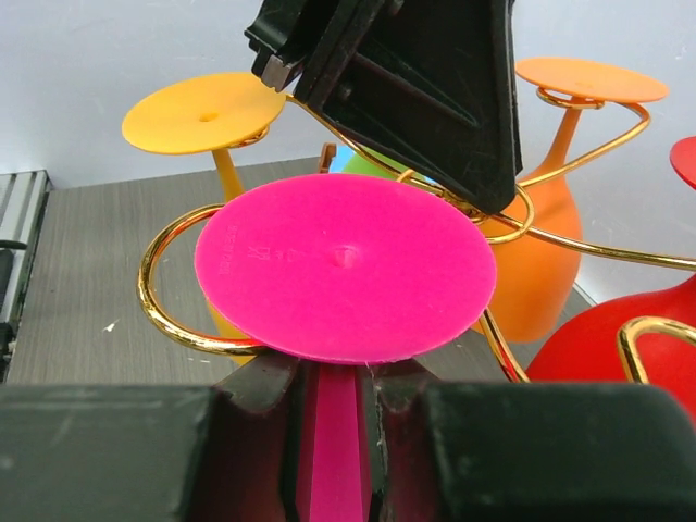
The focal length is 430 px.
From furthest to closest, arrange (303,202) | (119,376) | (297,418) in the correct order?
(119,376)
(303,202)
(297,418)

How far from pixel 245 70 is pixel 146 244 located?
1.113 feet

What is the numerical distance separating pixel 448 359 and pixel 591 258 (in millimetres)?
271

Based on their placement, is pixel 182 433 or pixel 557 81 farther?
pixel 557 81

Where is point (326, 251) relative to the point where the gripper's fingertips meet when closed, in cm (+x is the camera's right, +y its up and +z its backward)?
(-0.2, 2.1, 4.0)

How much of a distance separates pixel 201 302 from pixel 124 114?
38.8cm

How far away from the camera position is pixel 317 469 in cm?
11.1

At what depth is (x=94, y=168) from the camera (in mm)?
744

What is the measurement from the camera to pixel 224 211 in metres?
0.12

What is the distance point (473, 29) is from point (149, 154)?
0.75m

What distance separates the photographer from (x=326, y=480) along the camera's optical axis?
0.11 meters

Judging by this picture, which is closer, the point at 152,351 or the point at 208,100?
the point at 208,100

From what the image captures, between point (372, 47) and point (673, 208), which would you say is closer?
point (372, 47)

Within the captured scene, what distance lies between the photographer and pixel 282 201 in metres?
0.12

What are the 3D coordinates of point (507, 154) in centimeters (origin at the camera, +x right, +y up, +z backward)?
(5.6, 3.7, -14.4)

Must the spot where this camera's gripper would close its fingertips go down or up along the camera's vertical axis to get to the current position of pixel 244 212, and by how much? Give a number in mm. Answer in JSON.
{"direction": "up", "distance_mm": 33}

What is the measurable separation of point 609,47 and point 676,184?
18.7 cm

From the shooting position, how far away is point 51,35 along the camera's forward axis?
603mm

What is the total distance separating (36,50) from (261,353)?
0.74 m

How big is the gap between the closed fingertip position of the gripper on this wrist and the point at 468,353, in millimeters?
396

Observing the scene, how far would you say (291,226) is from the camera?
0.382 ft

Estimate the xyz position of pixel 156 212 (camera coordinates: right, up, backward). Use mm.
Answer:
(-289, 83, -661)

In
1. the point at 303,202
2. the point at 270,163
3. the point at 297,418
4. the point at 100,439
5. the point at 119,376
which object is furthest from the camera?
the point at 270,163

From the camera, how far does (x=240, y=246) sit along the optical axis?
0.358ft

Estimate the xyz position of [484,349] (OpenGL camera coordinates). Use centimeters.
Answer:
(17.1, -10.1, -51.2)

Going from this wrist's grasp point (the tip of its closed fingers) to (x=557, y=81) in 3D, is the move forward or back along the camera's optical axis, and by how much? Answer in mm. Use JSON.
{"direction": "forward", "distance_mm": 69}

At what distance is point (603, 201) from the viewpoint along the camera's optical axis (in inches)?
22.12
